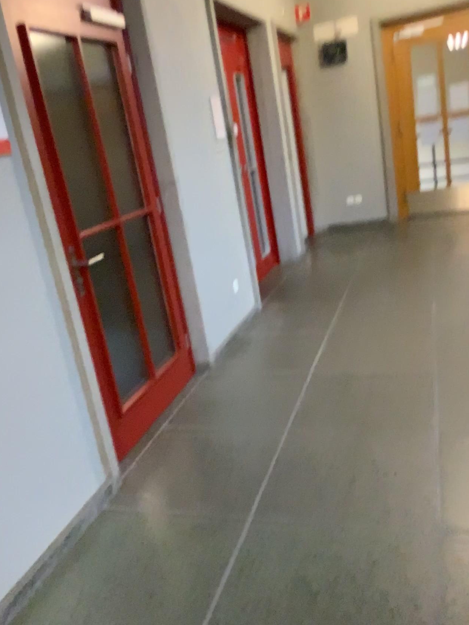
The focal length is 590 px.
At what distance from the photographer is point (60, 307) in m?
2.36

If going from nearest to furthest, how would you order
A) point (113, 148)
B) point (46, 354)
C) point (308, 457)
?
point (46, 354), point (308, 457), point (113, 148)

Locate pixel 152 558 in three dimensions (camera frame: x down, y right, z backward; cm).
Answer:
(88, -29, -212)

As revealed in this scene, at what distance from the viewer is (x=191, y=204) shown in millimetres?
3720

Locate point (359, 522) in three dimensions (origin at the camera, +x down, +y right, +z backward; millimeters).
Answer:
(747, 444, -2137)

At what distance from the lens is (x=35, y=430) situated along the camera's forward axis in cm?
218

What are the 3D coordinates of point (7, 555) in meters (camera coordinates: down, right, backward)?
(0.82, -0.77, -2.01)

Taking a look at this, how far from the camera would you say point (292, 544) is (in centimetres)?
208

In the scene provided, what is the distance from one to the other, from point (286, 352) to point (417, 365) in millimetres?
832

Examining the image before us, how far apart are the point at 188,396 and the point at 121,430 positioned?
0.61 meters

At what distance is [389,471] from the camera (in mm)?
2376

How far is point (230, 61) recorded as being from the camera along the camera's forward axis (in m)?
4.93

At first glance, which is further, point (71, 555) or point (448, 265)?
point (448, 265)

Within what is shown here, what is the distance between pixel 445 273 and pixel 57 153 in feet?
10.7

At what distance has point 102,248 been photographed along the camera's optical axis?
114 inches

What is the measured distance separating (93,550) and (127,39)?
2528 mm

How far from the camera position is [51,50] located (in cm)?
253

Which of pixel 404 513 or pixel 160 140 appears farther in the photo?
pixel 160 140

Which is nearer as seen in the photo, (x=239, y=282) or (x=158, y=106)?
(x=158, y=106)

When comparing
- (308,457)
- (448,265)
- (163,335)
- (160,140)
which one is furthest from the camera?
(448,265)

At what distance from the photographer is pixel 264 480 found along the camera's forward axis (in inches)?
97.2

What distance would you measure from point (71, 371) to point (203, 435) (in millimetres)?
792

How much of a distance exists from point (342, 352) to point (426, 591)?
1877 millimetres
